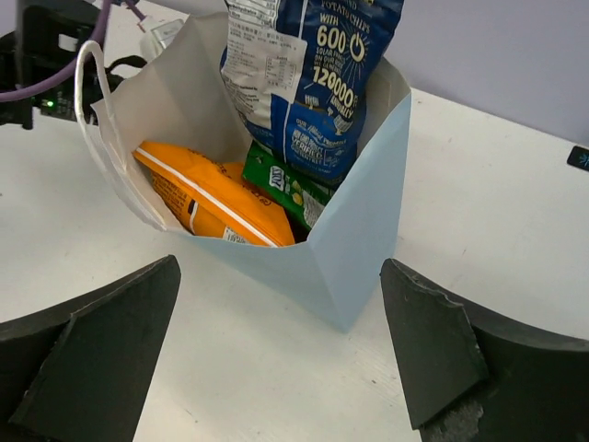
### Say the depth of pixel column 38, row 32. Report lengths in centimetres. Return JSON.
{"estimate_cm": 32.2}

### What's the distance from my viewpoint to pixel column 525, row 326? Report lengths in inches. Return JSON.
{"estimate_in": 3.2}

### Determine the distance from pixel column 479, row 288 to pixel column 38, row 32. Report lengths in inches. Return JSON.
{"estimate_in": 20.3}

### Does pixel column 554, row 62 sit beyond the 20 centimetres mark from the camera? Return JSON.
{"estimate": true}

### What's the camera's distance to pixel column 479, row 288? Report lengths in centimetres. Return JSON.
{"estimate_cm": 41.2}

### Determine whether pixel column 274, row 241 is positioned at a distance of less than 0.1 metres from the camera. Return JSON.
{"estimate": false}

